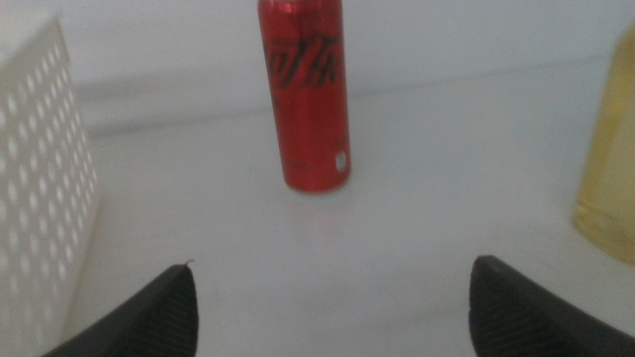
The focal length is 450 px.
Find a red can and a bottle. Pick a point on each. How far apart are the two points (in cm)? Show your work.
Red can: at (301, 23), depth: about 26.3 cm
Bottle: at (605, 203), depth: about 27.5 cm
Offset across the image: about 21.4 cm
Depth offset = 27.5 - 26.3 = 1.2 cm
Straight-line distance = sqrt(offset across the image^2 + depth offset^2) = sqrt(21.4^2 + 1.2^2) = 21.4 cm
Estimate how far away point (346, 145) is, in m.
0.333
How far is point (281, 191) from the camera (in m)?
0.363
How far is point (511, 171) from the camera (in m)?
0.364
